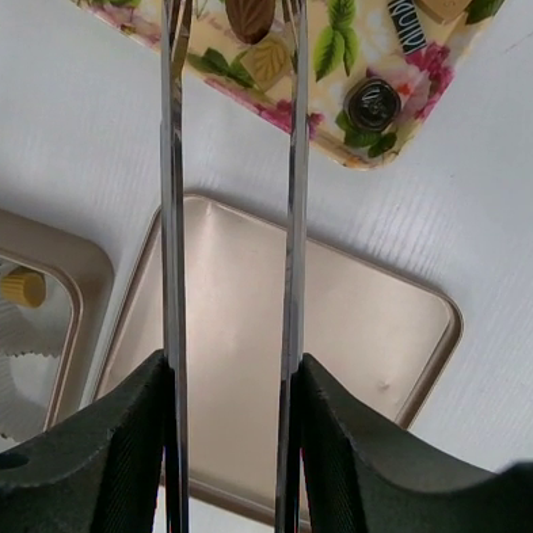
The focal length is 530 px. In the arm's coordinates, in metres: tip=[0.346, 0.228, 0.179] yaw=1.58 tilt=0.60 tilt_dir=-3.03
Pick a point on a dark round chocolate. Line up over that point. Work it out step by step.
Dark round chocolate: at (373, 102)
Going straight down, the gripper lands at: (257, 254)
Gap right in the image ≈ 0.056 m
Gap up in the image ≈ 0.080 m
Image right, in the arm's axes = (cos(yaw), sin(yaw)) = (cos(1.58), sin(1.58)) = (-0.009, 1.000)
Image up, in the arm's axes = (-sin(yaw), cos(yaw)) = (-1.000, -0.009)
Move = gap right · image right + gap up · image up = 0.056 · (-0.009, 1.000) + 0.080 · (-1.000, -0.009) = (-0.081, 0.055) m
Target = tip + move = (0.346, 0.228) + (-0.081, 0.055) = (0.265, 0.283) m
Distance to move = √((-0.081)² + 0.055²) = 0.098 m
Lined up already (within 0.02 m)? 0.098 ≥ 0.02, so no
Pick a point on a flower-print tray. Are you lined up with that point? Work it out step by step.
Flower-print tray: at (356, 46)
Going straight down, the gripper lands at: (257, 254)
Gap right in the image ≈ 0.047 m
Gap up in the image ≈ 0.108 m
Image right, in the arm's axes = (cos(yaw), sin(yaw)) = (cos(1.58), sin(1.58)) = (-0.009, 1.000)
Image up, in the arm's axes = (-sin(yaw), cos(yaw)) = (-1.000, -0.009)
Move = gap right · image right + gap up · image up = 0.047 · (-0.009, 1.000) + 0.108 · (-1.000, -0.009) = (-0.108, 0.046) m
Target = tip + move = (0.346, 0.228) + (-0.108, 0.046) = (0.238, 0.274) m
Distance to move = √((-0.108)² + 0.046²) = 0.117 m
Lined up (within 0.02 m)? 0.117 ≥ 0.02, so no
